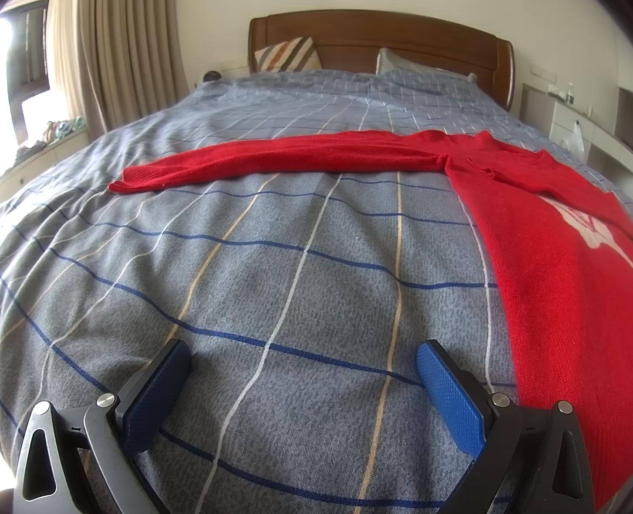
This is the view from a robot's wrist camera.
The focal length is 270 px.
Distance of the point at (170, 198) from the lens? 0.185 m
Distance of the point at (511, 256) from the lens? 0.119 m
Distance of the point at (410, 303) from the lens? 0.108 m
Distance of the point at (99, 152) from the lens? 0.374 m
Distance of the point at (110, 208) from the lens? 0.185 m
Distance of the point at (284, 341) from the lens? 0.094 m
